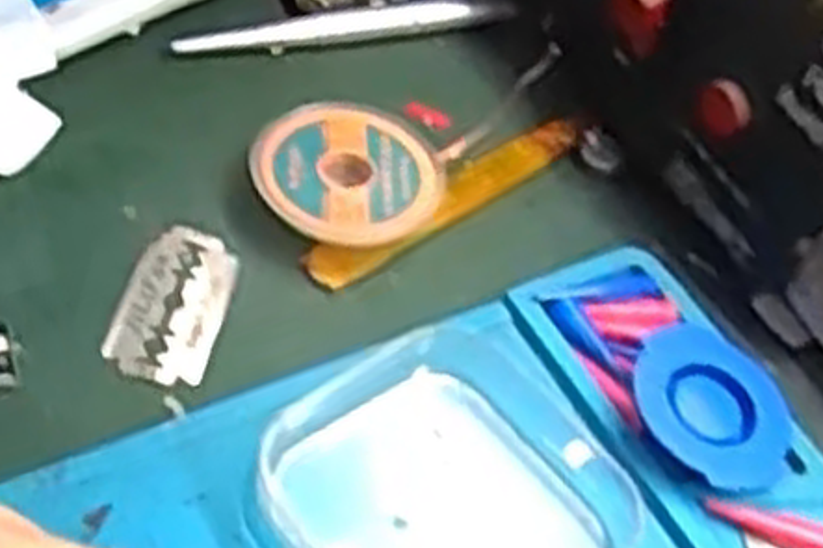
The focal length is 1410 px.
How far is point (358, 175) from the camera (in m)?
0.336
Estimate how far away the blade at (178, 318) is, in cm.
31.7
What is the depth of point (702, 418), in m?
0.295
